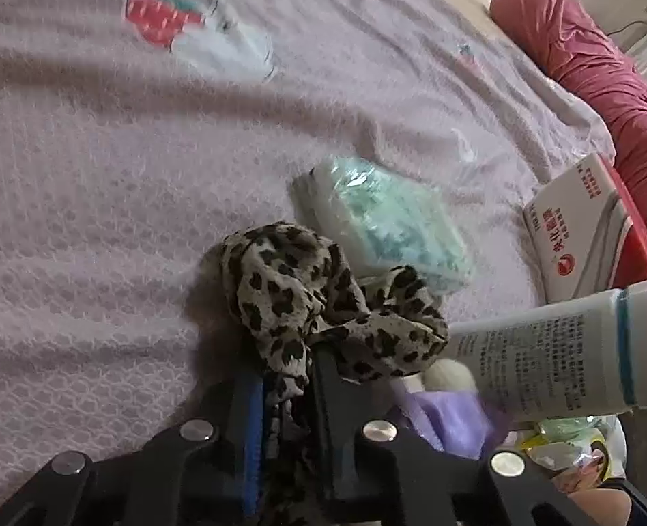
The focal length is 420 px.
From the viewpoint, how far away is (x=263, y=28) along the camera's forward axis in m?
0.23

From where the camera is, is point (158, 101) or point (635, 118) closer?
point (158, 101)

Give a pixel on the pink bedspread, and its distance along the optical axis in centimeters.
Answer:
(23, 171), 9.8 centimeters

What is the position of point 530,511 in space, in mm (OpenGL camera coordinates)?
(37, -43, -57)

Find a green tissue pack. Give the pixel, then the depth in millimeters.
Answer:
(385,225), 149 millimeters

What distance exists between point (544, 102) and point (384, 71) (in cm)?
53.9

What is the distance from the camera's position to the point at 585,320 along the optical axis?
0.426 feet

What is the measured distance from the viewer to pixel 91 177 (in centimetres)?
11.2

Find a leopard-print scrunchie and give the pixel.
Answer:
[296, 280]

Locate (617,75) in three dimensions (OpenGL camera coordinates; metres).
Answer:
(0.833, 0.497, -0.867)

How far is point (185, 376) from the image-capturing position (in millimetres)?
107

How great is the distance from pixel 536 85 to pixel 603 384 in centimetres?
70.4

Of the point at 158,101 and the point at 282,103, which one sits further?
the point at 282,103

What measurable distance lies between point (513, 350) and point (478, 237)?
0.11 m

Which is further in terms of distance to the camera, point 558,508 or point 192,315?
point 192,315

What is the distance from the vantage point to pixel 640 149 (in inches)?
31.33

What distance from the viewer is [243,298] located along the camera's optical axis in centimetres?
11.1

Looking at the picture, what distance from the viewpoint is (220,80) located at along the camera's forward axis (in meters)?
0.15

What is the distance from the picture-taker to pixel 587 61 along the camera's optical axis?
89.0 centimetres

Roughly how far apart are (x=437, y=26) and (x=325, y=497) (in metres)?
0.52
